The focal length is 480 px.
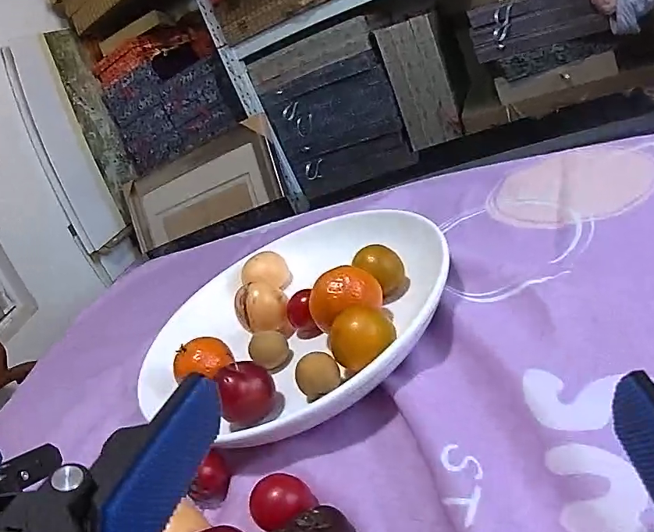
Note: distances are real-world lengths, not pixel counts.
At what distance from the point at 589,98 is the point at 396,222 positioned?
1.04m

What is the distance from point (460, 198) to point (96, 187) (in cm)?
155.6

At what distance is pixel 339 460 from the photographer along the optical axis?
243 mm

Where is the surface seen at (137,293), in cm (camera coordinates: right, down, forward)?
(-28.6, 4.2, 68.1)

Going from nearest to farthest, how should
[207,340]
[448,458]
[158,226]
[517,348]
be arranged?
1. [448,458]
2. [517,348]
3. [207,340]
4. [158,226]

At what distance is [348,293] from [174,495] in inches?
8.54

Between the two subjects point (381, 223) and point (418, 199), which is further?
point (418, 199)

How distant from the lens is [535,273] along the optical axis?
29.6 centimetres

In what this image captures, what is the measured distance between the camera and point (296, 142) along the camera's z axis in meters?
1.49

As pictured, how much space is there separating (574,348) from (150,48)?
5.940ft

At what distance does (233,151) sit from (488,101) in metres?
0.78

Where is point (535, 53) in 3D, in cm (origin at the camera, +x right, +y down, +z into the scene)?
(54.1, -57.2, 110.1)

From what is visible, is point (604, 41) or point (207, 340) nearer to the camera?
point (207, 340)

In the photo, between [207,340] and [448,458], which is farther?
[207,340]

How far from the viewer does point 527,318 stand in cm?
26.2

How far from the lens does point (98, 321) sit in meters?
0.66

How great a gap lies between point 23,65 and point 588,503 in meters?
1.86

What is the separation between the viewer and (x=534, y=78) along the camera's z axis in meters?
1.13

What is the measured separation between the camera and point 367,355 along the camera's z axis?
0.27 metres

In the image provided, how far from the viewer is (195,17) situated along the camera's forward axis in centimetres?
186.3

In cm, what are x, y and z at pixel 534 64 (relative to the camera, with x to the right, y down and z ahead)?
(54.3, -54.5, 111.7)

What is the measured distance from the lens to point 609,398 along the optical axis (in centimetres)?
19.1

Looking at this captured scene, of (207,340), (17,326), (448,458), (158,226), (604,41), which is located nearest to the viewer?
(448,458)
